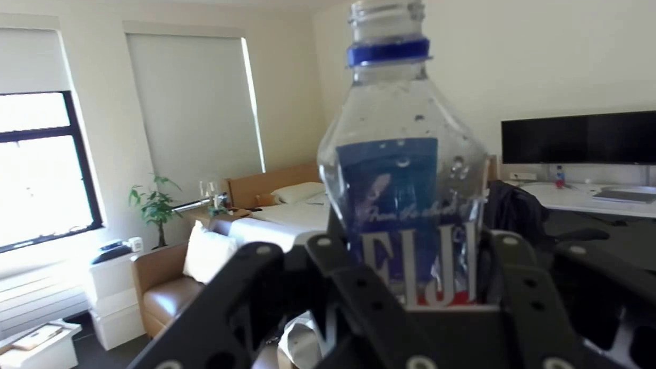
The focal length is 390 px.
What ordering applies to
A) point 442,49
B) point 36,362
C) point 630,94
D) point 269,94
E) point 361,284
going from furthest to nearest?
point 269,94, point 442,49, point 630,94, point 36,362, point 361,284

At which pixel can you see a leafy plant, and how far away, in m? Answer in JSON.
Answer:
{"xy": [155, 204], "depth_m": 3.219}

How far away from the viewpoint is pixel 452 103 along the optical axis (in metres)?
3.731

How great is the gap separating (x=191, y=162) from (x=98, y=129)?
86.4 cm

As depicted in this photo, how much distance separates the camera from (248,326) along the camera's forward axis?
0.321 feet

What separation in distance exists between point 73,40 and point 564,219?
3976 millimetres

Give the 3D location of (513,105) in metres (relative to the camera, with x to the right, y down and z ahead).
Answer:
(1.623, -0.692, 3.404)

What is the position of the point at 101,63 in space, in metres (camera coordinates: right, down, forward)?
(-1.919, -1.026, 3.302)

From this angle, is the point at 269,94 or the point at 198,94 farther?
the point at 269,94

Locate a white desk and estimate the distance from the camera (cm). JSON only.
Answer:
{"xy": [570, 201], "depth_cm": 285.5}

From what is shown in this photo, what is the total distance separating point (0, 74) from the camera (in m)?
2.903

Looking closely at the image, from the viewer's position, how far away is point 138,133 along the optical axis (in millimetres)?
3547

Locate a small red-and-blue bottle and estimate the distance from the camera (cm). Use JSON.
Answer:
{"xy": [559, 177], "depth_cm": 329.3}

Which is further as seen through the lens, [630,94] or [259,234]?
[630,94]

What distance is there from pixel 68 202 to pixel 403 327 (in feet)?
12.957

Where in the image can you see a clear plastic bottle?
(402, 181)

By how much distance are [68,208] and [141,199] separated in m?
0.632

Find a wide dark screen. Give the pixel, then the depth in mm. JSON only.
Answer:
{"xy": [583, 137], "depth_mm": 3129}

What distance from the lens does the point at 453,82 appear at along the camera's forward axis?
145.24 inches

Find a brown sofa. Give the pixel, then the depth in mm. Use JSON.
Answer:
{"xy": [171, 302], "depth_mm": 2523}

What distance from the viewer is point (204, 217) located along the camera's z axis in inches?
125.65

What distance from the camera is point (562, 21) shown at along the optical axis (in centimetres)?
305.1

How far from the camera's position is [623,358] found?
0.102m
